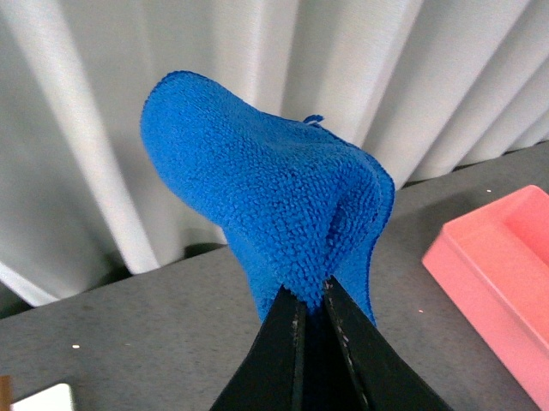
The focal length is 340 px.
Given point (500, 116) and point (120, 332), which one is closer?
point (120, 332)

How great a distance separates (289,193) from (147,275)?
0.512m

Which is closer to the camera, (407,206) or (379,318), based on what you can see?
(379,318)

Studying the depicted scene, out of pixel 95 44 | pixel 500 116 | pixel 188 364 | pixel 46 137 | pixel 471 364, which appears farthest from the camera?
pixel 500 116

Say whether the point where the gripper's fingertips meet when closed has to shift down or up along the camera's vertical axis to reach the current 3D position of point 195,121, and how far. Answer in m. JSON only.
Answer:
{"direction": "up", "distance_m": 0.057}

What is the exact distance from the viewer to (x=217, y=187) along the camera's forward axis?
4.35 inches

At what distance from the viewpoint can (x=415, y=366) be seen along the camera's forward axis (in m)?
0.504

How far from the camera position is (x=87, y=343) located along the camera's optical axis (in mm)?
477

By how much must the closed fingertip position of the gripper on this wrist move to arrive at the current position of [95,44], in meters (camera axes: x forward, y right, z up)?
(0.166, -0.150, 0.153)

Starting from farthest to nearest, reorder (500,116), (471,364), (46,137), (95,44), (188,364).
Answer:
1. (500,116)
2. (471,364)
3. (188,364)
4. (46,137)
5. (95,44)

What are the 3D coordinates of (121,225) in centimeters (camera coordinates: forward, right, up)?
(43.1, -19.3, -1.9)

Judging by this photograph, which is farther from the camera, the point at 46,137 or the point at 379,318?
the point at 379,318

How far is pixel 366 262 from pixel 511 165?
903 mm

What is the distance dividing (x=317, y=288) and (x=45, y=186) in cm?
39.5

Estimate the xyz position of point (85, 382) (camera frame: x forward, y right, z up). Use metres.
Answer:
(0.448, -0.250, -0.227)

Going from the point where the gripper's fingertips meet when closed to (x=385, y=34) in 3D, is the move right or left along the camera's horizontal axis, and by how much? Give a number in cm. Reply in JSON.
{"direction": "right", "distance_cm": 11.0}

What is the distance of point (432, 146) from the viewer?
0.674 metres

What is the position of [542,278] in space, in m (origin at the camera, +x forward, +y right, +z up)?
(0.629, 0.498, -0.127)

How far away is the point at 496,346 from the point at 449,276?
118 millimetres

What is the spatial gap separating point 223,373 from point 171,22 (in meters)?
0.432

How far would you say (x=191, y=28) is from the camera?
31.4cm

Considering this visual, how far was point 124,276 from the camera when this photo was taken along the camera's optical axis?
569 millimetres

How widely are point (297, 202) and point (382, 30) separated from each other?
0.343 meters

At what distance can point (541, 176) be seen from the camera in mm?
817

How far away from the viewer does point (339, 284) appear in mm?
92

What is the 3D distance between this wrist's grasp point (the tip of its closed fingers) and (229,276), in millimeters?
483

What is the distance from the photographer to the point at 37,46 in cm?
25.4
